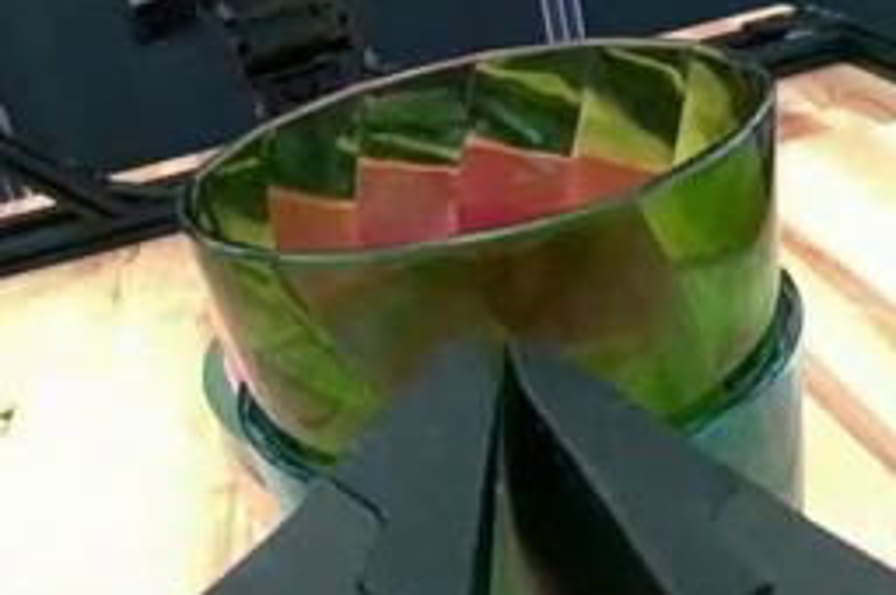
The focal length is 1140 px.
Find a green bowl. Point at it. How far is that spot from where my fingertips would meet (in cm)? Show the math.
Where the fingertips would meet: pixel (503, 397), depth ≈ 10.9 cm
Green bowl: pixel (498, 183), depth ≈ 20.2 cm
Forward = object depth − fingertip depth = 20.2 − 10.9 = 9.3 cm
Right of the fingertips ≈ 0.8 cm
Down from the fingertips ≈ -2.2 cm
Straight-line distance = √(forward² + right² + down²) = √(9.3² + 0.8² + (-2.2)²) = 9.6 cm
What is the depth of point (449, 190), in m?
0.202
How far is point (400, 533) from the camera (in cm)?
6.7
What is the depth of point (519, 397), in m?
0.092
